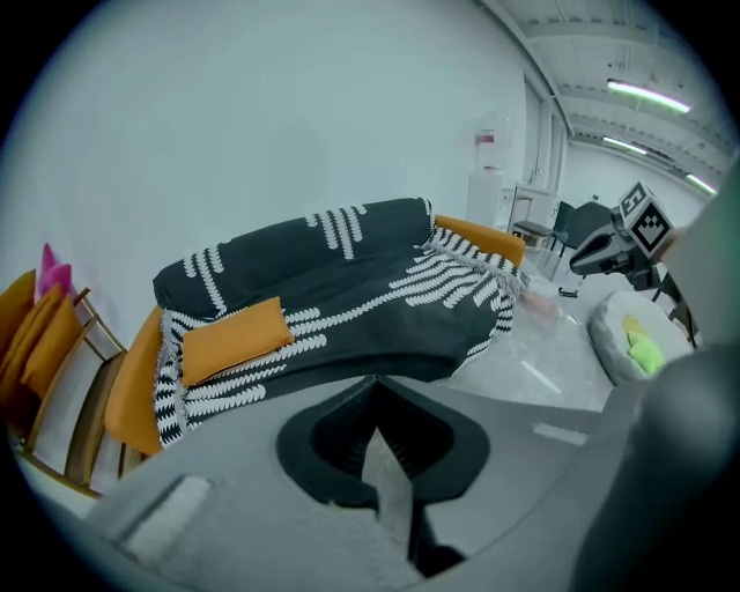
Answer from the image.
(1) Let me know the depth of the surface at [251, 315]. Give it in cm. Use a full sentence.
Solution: The surface at [251, 315] appears at a camera distance of 47.4 centimetres.
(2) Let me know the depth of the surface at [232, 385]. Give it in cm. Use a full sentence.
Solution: The surface at [232, 385] appears at a camera distance of 37.1 centimetres.
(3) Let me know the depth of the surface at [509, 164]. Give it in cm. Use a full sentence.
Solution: The surface at [509, 164] appears at a camera distance of 98.6 centimetres.
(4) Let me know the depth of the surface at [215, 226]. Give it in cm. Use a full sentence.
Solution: The surface at [215, 226] appears at a camera distance of 57.1 centimetres.
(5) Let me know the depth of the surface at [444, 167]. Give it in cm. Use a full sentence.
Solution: The surface at [444, 167] appears at a camera distance of 101.4 centimetres.
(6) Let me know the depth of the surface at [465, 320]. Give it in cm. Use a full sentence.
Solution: The surface at [465, 320] appears at a camera distance of 53.4 centimetres.
